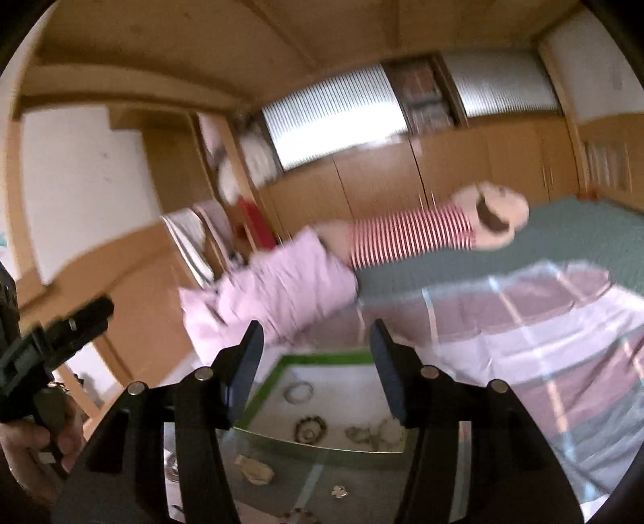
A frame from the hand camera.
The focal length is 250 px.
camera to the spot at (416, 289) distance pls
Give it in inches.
27.5 in.
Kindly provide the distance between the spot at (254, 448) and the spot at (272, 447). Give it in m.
0.069 m.
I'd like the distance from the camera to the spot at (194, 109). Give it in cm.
89.1 cm.
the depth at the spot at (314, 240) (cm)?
84.5 cm.
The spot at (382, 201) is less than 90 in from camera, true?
Yep.
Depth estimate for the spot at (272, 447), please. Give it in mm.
303 mm.
